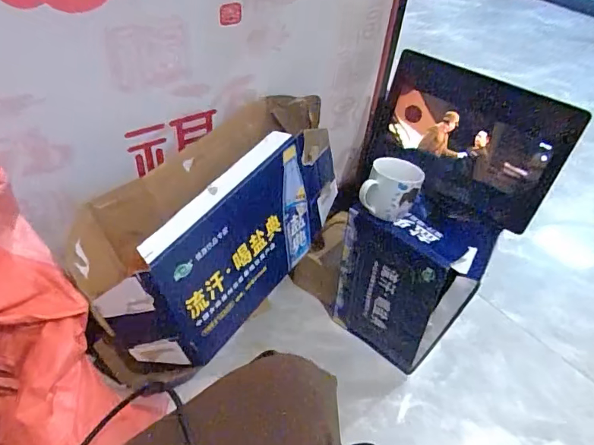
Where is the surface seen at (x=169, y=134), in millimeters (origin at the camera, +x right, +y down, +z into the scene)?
(-190, -132, 677)

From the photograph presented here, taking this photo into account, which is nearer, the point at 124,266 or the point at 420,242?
the point at 124,266

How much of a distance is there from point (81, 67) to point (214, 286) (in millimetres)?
342

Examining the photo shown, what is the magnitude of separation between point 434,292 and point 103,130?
1.825ft

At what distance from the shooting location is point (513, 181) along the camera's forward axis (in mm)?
762

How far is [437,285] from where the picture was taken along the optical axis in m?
0.733

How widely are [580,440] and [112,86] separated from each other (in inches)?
39.17

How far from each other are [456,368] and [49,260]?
0.771 meters

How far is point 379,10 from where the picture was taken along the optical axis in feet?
2.645

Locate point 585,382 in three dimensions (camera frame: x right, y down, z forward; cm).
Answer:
(59.9, 33.2, 94.2)

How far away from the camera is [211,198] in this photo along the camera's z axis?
2.127 feet

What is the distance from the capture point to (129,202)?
0.627 metres

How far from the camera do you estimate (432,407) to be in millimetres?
867

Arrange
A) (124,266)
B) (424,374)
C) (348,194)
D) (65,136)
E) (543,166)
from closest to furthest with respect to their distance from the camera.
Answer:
(65,136) → (124,266) → (543,166) → (424,374) → (348,194)

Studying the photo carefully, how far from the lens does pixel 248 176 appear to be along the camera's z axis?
2.233 feet

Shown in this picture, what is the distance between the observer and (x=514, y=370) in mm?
940

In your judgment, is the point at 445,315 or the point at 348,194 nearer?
the point at 445,315

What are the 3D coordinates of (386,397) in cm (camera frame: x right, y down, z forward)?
(17.1, 33.6, 87.0)

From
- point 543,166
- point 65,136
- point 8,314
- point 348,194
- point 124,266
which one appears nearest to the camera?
point 8,314

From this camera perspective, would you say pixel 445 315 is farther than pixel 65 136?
Yes

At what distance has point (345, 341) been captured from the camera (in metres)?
0.941

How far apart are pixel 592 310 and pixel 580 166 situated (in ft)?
2.005

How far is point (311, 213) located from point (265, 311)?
0.248 m
